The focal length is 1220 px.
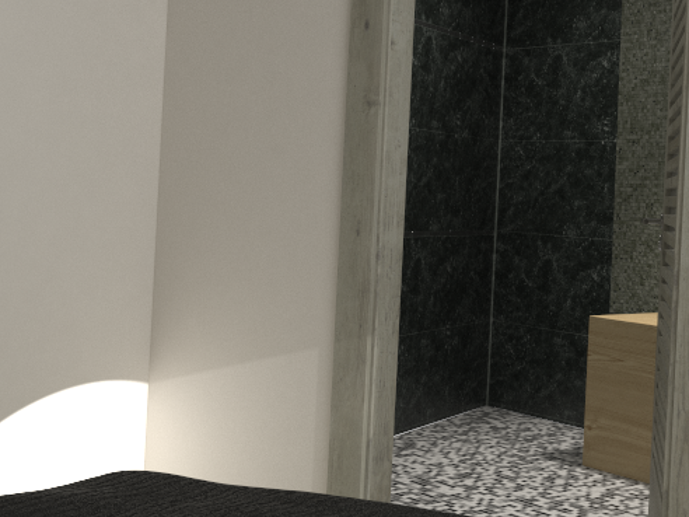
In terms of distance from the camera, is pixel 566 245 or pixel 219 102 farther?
pixel 566 245

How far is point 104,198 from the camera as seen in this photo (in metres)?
4.71

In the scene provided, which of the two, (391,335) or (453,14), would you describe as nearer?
(391,335)

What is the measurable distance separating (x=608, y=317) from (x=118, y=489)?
399 cm

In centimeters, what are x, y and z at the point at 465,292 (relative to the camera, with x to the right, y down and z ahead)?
(70, 20, 723)

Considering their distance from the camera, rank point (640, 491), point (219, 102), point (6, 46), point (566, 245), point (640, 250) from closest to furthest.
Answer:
point (6, 46)
point (219, 102)
point (640, 491)
point (640, 250)
point (566, 245)

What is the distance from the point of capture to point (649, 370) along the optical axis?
5526mm

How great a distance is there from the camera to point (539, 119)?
282 inches

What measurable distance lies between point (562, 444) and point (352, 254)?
259cm

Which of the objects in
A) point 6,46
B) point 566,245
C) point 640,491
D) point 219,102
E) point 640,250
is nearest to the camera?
point 6,46

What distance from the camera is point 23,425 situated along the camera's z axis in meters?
4.48

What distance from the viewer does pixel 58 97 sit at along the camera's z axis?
14.7 ft

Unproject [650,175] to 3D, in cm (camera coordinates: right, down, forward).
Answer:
(161, -44, 638)

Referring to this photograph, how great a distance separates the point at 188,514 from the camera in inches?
78.2

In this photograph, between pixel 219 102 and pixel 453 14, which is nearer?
pixel 219 102

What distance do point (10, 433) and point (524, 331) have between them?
354 cm

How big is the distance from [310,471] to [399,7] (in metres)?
1.63

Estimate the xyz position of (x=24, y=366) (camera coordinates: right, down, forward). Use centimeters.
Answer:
(-103, 35, 446)

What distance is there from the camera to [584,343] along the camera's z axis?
22.4 ft

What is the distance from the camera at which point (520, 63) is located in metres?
7.33

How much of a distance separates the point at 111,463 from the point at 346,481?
3.24 ft

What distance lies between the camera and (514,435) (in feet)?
21.9

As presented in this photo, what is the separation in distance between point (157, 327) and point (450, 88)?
2.61 meters
